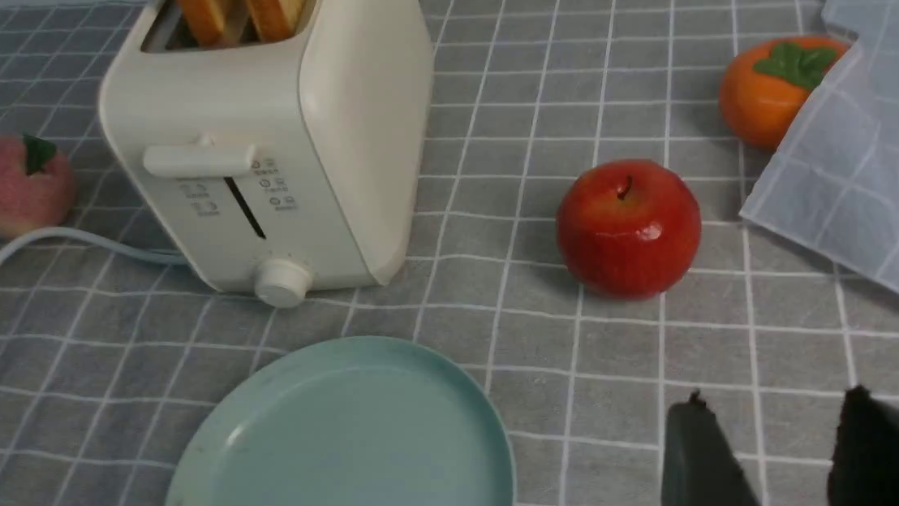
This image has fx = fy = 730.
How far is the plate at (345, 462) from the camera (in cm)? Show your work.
Physical size ≈ 18.2 cm
Edges: (187, 447), (509, 447)
Size in the image = 509 - 187 = 322 px
Depth = focal length · physical size / size in the image = 730 · 18.2 / 322 = 41.3 cm
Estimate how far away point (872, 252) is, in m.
0.40
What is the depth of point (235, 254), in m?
0.43
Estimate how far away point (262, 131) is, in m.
0.36
